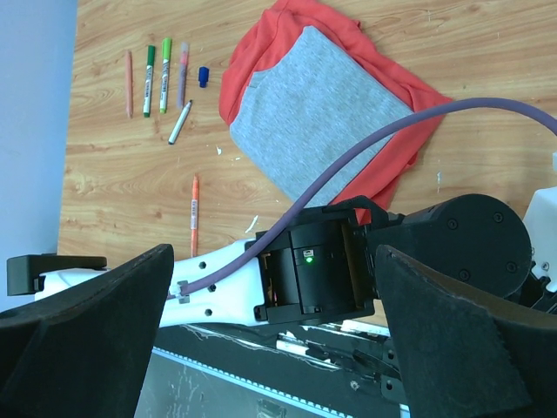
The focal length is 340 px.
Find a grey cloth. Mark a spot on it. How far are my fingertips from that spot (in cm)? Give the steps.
Where the fingertips would meet: at (261, 251), depth ≈ 14.9 cm
Grey cloth: at (314, 104), depth ≈ 42.5 cm
Forward = object depth - fingertip depth = 42.5 - 14.9 = 27.6 cm
Right of the fingertips ≈ 5.5 cm
Down from the fingertips ≈ -14.8 cm
Total distance = √(forward² + right² + down²) = √(27.6² + 5.5² + (-14.8)²) = 31.8 cm
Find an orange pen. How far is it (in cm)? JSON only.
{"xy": [196, 180], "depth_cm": 57.2}
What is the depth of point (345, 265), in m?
0.241
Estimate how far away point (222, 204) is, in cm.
54.3
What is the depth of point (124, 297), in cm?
10.2
